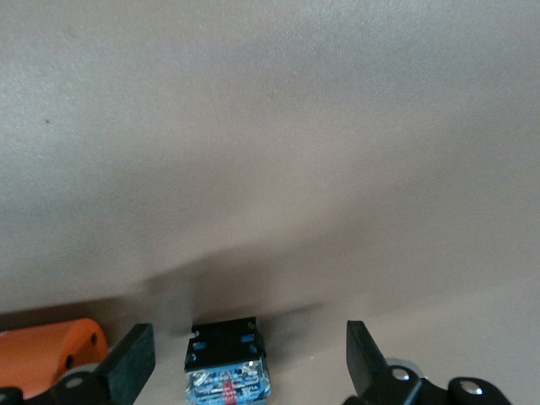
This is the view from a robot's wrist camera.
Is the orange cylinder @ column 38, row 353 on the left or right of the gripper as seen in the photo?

left

